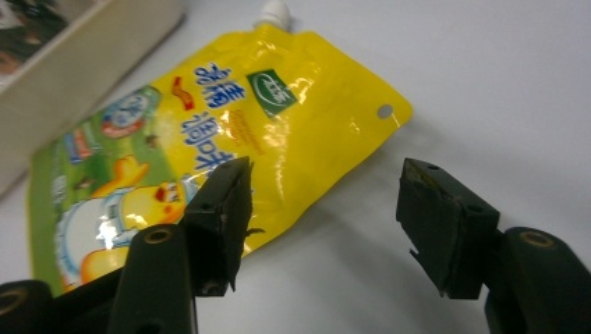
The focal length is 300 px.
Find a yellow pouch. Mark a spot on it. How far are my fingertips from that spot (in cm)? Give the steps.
Where the fingertips would meet: at (318, 189), depth ≈ 11.2 cm
Yellow pouch: at (269, 99), depth ≈ 17.1 cm
Forward = object depth − fingertip depth = 17.1 − 11.2 = 5.9 cm
Right of the fingertips ≈ -2.3 cm
Down from the fingertips ≈ -4.7 cm
Distance = √(forward² + right² + down²) = √(5.9² + (-2.3)² + (-4.7)²) = 7.9 cm
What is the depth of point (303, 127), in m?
0.157
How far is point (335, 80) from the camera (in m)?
0.157
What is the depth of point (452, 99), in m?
0.160
